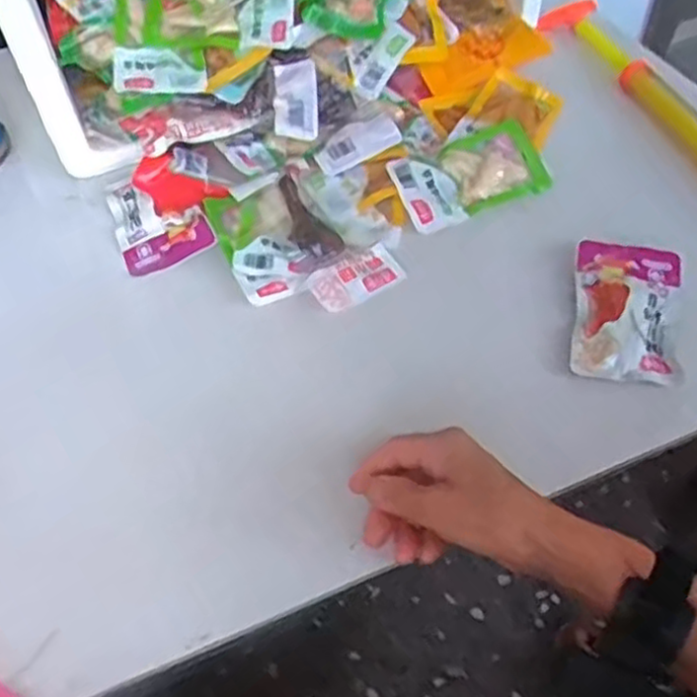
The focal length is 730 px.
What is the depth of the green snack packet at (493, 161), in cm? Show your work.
Edge pixels: (455, 185), (539, 153)
True size ≈ 8.3 cm
Apparent size = √((539 − 455)² + (185 − 153)²) = 90 px
Distance from the camera = focal length × true size ÷ apparent size = 730 × 8.3 ÷ 90 = 67.3 cm
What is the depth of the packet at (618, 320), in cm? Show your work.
Edge pixels: (617, 243), (617, 381)
True size ≈ 10.7 cm
Apparent size = 381 − 243 = 138 px
Distance from the camera = focal length × true size ÷ apparent size = 730 × 10.7 ÷ 138 = 56.6 cm
